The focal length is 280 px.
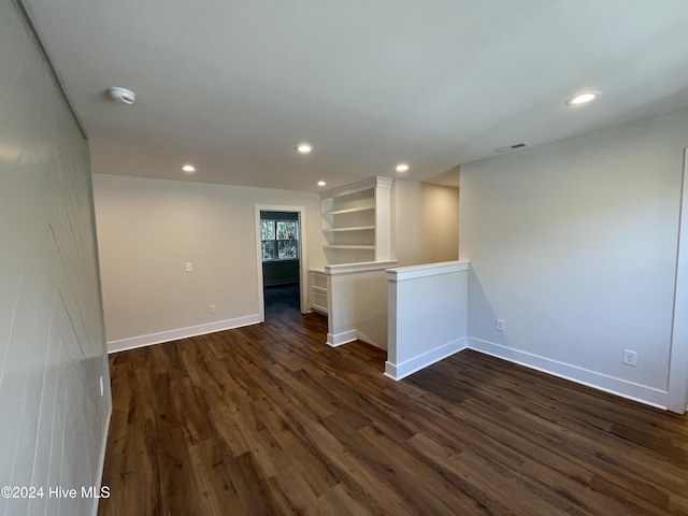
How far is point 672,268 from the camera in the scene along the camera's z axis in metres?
2.16

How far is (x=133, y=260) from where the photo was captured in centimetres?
369

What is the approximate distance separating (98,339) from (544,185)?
4.14 m

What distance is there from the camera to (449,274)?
128 inches

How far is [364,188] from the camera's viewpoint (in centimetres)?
443

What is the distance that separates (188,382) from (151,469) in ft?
3.64

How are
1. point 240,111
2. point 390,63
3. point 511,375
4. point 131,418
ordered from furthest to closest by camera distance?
point 511,375
point 131,418
point 240,111
point 390,63

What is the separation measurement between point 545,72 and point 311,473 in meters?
2.66

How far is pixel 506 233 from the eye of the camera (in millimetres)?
3109

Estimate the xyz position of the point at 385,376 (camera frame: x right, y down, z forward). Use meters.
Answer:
(0.42, 1.20, 2.83)

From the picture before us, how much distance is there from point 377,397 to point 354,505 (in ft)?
3.37

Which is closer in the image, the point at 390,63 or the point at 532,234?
the point at 390,63

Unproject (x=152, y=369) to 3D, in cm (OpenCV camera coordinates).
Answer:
(-212, 123, 309)

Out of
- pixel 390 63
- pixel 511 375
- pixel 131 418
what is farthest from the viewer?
pixel 511 375

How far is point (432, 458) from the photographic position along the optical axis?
5.87 ft

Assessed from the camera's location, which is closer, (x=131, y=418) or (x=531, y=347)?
(x=131, y=418)

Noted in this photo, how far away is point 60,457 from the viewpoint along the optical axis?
104cm

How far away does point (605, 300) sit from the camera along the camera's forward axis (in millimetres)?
2492

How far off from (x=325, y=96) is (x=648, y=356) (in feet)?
10.6

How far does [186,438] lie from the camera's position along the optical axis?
2014 millimetres

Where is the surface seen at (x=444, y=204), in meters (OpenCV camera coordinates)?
(1.76, -0.93, 4.89)

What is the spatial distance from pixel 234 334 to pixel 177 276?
1167 mm

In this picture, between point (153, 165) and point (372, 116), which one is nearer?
point (372, 116)
